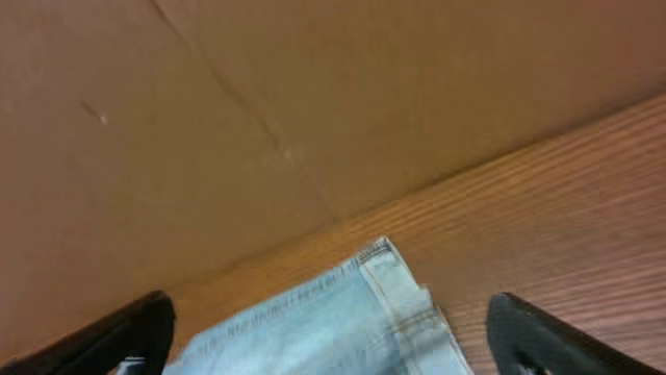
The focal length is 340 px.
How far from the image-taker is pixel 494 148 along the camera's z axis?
0.322m

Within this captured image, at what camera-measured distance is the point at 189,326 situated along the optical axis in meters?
0.383

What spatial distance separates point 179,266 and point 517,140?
15.49 inches

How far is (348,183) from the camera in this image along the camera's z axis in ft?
1.095

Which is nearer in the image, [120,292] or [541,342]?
[541,342]

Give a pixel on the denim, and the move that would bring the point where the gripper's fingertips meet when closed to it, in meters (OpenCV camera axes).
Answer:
(333, 323), offset (0.003, 0.083, 0.195)

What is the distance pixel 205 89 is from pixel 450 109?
7.84 inches

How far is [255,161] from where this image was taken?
1.002ft

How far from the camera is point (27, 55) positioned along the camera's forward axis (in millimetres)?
223

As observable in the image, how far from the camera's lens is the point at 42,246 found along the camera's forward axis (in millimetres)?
356

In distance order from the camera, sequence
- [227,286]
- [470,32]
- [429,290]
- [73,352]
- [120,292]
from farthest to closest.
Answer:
[120,292] > [227,286] > [429,290] > [470,32] > [73,352]

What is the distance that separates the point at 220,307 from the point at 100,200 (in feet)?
0.545

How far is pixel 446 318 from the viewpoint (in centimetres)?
24.6

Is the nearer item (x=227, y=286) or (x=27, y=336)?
(x=227, y=286)

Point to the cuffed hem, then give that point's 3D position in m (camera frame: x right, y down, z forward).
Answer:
(390, 281), at (0.052, 0.082, 0.288)

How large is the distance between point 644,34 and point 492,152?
137 millimetres

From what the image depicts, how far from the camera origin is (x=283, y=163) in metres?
0.309

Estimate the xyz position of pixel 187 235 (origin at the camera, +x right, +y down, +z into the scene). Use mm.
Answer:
(-155, 54, 367)

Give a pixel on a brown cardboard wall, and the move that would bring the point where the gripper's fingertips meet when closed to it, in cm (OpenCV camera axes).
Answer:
(311,84), offset (-1.4, -11.2, 16.4)

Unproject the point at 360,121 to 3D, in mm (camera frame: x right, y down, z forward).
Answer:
(26, -55, 287)
